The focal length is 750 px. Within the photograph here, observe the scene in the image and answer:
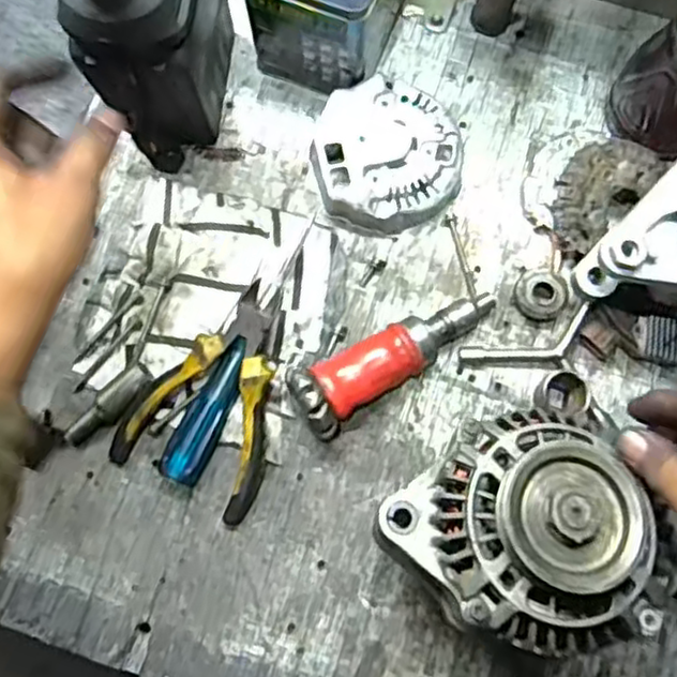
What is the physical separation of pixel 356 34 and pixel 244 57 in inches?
5.18

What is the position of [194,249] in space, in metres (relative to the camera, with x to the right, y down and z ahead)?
(-0.104, -0.067, 0.544)

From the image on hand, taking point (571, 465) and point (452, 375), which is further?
point (452, 375)

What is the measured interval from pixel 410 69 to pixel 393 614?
400mm

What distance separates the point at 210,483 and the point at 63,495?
98 mm

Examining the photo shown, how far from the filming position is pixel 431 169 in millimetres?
533

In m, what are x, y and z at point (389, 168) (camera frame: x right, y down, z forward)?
(0.037, -0.124, 0.529)

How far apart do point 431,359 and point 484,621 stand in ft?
0.601

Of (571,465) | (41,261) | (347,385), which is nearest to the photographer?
(41,261)

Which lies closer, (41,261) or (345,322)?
(41,261)

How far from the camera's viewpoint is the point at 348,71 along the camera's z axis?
533 millimetres

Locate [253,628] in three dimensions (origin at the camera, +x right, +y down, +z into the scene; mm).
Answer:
(-53, 180, 515)

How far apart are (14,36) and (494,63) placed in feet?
1.354

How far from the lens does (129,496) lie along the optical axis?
531mm

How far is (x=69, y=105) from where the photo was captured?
0.405 meters

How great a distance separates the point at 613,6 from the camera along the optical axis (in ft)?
1.930

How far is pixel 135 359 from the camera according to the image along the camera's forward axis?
536 millimetres

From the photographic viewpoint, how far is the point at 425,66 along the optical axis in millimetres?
583

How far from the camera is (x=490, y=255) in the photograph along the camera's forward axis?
55.4 centimetres

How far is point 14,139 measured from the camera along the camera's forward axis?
37.7 cm

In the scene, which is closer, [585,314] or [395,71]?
[585,314]

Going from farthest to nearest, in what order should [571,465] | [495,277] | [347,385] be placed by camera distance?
[495,277]
[347,385]
[571,465]

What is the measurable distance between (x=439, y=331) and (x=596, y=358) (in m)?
0.118
